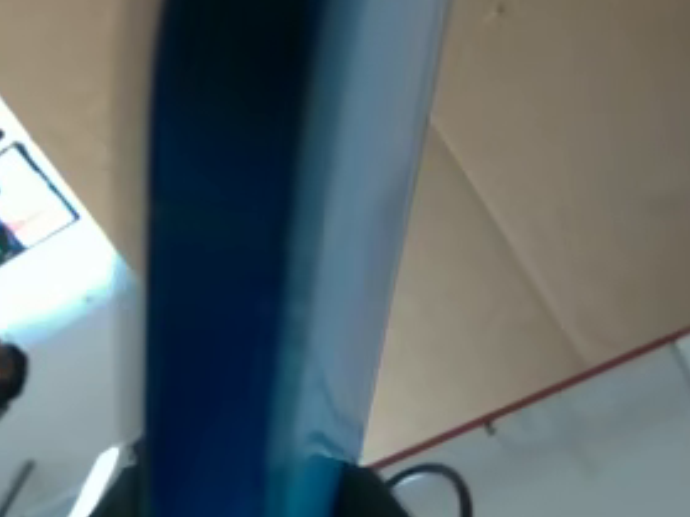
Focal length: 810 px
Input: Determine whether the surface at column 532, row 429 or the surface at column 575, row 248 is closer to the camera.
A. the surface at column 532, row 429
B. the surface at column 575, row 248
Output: B. the surface at column 575, row 248
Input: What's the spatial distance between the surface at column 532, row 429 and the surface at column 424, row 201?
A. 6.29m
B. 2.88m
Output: B. 2.88m
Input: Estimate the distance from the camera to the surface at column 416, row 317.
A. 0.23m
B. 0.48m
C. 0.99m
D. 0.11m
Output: C. 0.99m
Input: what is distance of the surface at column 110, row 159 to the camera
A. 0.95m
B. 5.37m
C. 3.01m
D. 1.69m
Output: A. 0.95m
